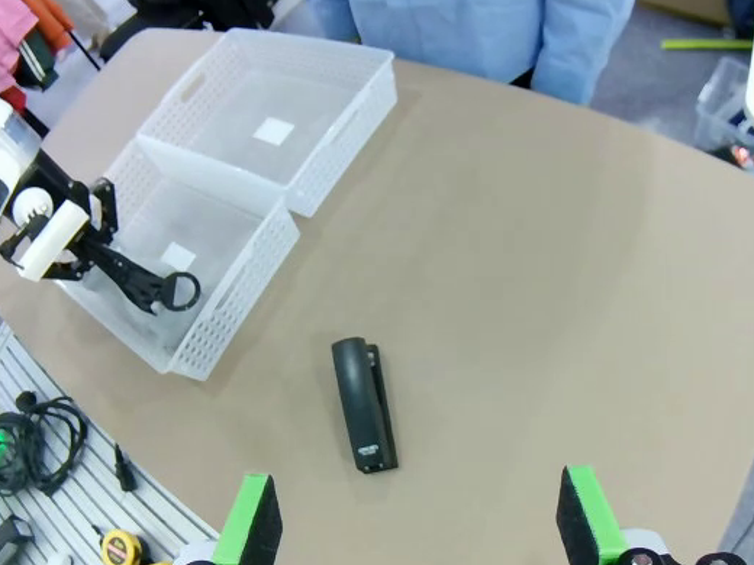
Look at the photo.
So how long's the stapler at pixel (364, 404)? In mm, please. ~115 mm
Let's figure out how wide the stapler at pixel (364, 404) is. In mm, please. ~39 mm
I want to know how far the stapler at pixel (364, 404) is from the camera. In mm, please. ~439 mm
